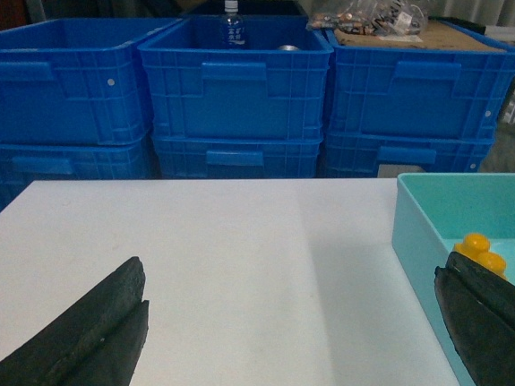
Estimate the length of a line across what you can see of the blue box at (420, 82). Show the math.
Physical size ≈ 29.8 cm
Edges: (334, 82), (510, 82)
Size in the image = 510 − 334 = 176 px
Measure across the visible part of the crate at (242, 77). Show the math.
Physical size ≈ 28.6 cm
Edges: (149, 75), (324, 79)
Size in the image = √((324 − 149)² + (79 − 75)²) = 175 px
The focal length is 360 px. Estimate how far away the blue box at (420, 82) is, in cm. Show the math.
Depth = focal length × physical size / size in the image = 360 × 29.8 / 176 = 61.0 cm
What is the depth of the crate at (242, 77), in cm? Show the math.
Depth = focal length × physical size / size in the image = 360 × 28.6 / 175 = 58.8 cm
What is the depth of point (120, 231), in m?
0.502
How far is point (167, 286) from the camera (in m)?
0.416
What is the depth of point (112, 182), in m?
0.609
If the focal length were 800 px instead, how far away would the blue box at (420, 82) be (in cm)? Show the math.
Depth = focal length × physical size / size in the image = 800 × 29.8 / 176 = 135.5 cm
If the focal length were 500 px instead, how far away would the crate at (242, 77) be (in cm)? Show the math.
Depth = focal length × physical size / size in the image = 500 × 28.6 / 175 = 81.7 cm
